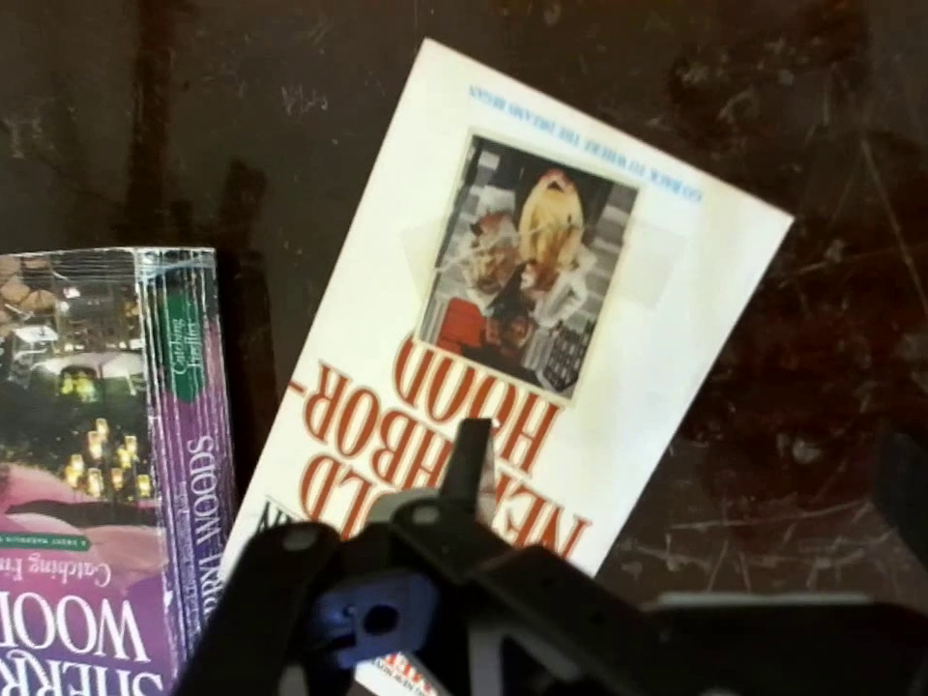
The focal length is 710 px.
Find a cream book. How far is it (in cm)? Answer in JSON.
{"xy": [552, 264], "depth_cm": 20.2}
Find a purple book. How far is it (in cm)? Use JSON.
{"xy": [83, 494], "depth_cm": 22.9}
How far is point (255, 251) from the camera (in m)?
0.236
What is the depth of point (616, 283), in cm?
19.7
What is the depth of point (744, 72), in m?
0.183
